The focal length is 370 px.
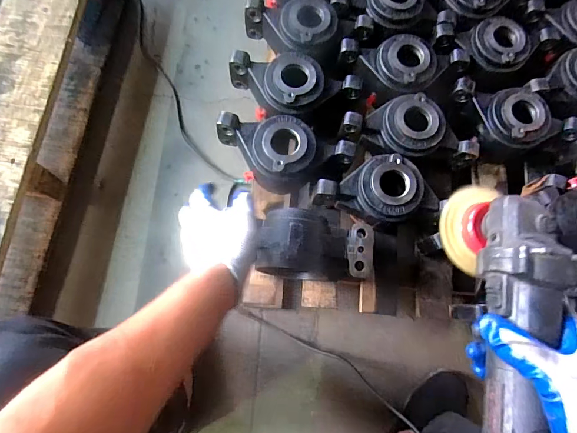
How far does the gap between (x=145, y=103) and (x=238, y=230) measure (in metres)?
0.553

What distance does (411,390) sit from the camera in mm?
710

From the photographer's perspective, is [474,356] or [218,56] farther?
[218,56]

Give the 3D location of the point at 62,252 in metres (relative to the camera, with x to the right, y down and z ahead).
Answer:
(-0.439, 0.069, 0.725)

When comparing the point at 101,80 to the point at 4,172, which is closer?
the point at 4,172

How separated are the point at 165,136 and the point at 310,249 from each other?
436 mm

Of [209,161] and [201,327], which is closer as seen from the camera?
[201,327]

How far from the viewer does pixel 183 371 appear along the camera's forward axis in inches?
12.08

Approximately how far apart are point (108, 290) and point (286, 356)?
0.361 m

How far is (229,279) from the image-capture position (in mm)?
360

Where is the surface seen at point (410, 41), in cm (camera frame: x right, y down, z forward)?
(21.0, -30.3, 64.5)

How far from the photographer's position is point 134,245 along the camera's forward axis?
73.3 cm

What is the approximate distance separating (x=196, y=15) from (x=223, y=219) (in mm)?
675

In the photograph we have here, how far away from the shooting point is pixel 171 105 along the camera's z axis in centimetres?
81.0

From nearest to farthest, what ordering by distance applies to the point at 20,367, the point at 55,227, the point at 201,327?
the point at 20,367 < the point at 201,327 < the point at 55,227

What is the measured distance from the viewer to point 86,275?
2.376 feet

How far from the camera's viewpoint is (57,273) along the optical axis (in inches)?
28.10

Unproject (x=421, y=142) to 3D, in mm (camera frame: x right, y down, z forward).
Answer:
(216, -121, 608)

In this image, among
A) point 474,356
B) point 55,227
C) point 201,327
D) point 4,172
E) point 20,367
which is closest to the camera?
point 20,367

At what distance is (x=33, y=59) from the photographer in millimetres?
682

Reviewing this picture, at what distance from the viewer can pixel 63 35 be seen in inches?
27.58

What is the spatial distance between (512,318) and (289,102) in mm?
437

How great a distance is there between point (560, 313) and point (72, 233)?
0.780 meters
